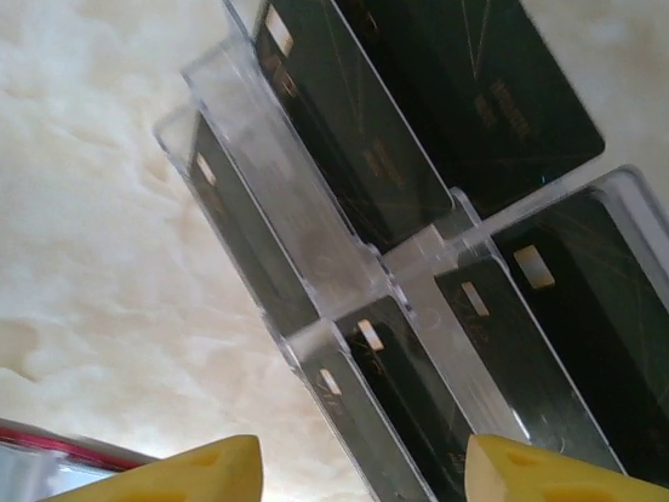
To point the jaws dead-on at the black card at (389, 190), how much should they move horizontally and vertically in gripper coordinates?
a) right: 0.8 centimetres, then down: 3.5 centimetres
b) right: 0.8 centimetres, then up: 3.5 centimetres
b)
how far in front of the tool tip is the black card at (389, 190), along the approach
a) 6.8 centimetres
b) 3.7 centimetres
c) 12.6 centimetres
a)
